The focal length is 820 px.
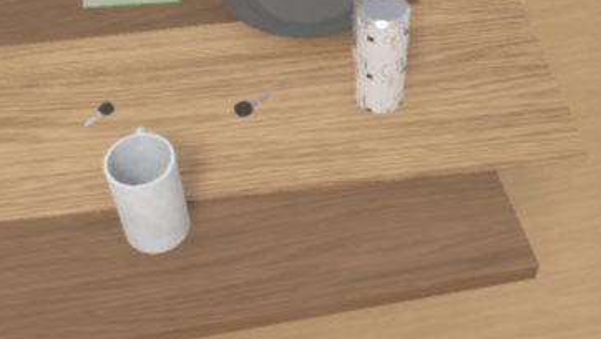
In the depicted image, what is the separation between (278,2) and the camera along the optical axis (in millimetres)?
1029

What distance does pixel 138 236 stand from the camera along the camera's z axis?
78.4cm

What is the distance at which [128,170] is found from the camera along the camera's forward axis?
78.9 cm

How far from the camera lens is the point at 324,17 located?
1008 mm

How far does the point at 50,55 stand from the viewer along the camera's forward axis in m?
0.988

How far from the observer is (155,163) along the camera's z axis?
79.3cm

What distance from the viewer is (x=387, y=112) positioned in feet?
2.963

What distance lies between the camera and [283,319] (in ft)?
2.554

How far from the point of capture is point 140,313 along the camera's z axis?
0.766 metres
